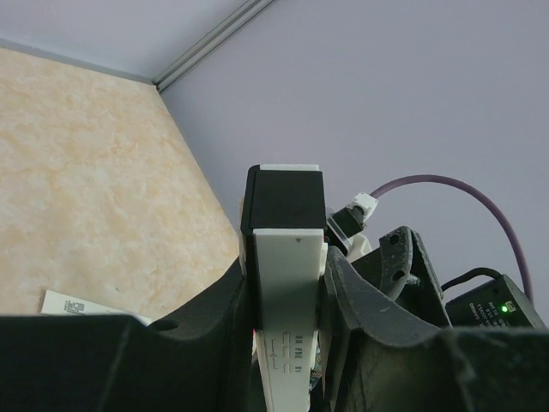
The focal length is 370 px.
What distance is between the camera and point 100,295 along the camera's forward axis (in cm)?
50.0

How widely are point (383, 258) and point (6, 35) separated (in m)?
0.665

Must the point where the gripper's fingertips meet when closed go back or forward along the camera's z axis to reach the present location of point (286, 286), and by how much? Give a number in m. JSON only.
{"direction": "back", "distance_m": 0.039}

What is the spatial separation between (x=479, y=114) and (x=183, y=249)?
0.634m

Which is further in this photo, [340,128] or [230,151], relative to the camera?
[230,151]

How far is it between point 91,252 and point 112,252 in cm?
3.4

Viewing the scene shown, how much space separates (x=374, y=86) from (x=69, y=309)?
0.681 m

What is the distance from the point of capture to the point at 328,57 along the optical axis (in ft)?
2.646

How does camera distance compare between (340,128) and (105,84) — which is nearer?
(105,84)

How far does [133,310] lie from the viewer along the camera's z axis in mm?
530

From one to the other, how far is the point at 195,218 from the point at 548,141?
2.328ft

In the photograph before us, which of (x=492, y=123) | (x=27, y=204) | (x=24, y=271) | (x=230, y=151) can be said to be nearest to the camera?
(x=24, y=271)

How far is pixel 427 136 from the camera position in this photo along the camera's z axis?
2.488 ft

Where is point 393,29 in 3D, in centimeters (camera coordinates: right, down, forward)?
(24.7, -36.5, 75.3)

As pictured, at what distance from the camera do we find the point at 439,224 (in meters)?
0.775

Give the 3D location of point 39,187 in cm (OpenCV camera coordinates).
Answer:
(-31.1, -2.4, 50.3)

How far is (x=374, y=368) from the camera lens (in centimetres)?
5.8

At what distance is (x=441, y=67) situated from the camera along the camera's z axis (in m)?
0.730

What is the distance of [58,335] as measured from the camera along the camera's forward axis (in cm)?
3.3

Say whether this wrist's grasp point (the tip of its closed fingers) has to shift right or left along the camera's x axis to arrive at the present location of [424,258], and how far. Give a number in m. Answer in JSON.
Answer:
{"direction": "right", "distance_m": 0.087}

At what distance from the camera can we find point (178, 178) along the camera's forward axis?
0.788 meters

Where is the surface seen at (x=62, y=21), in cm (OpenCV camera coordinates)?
(-34.9, -30.3, 62.3)

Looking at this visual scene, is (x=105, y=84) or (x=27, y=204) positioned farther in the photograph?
(x=105, y=84)

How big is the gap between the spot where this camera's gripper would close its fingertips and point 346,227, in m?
0.163

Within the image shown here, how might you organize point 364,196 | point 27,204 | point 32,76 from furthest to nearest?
point 32,76 > point 27,204 > point 364,196

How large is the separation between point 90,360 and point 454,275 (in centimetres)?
86.2

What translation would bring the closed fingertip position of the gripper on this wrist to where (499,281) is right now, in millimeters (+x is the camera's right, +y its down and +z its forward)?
(157, 36, 112)
